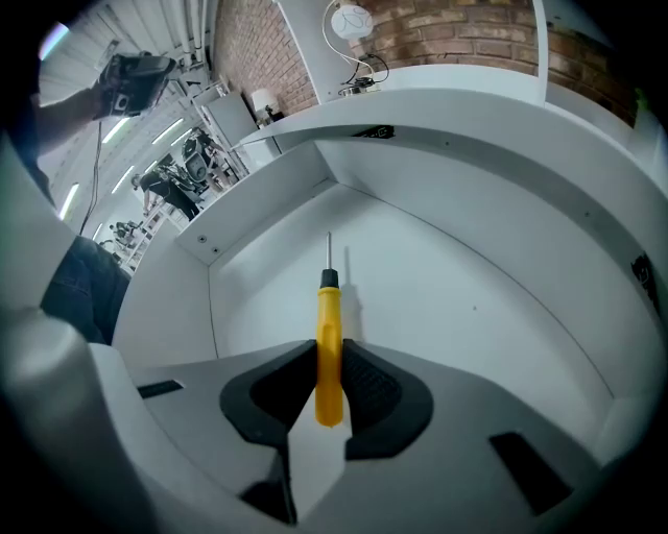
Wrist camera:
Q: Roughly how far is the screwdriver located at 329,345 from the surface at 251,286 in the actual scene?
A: 5.5 inches
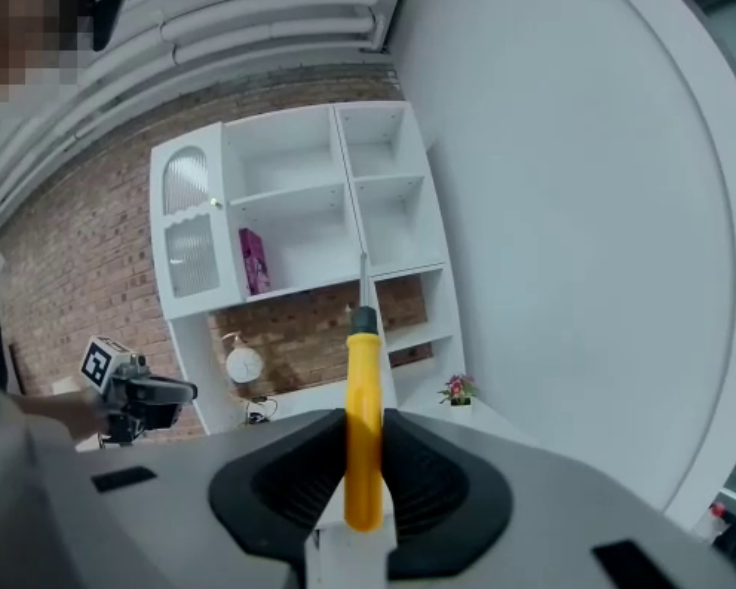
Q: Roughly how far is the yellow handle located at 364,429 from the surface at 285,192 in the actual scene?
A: 29.5 inches
